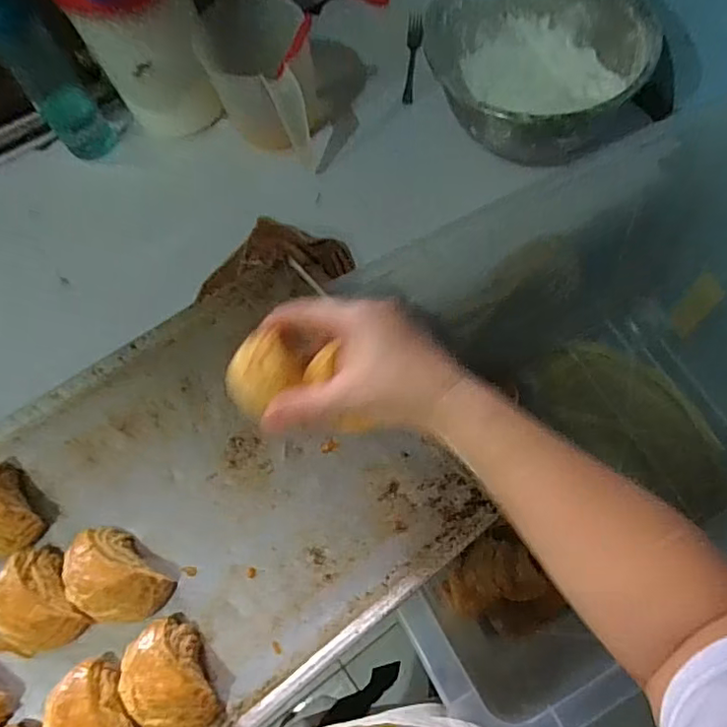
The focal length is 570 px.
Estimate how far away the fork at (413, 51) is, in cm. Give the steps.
Edge pixels: (416, 14), (407, 106)
Actual span ~ 14.6 cm
Span in the image = sqrt((416 - 407)**2 + (106 - 14)**2) = 92 px
Distance from the camera = focal length * actual span / span in the image = 570 * 14.6 / 92 = 90.5 cm
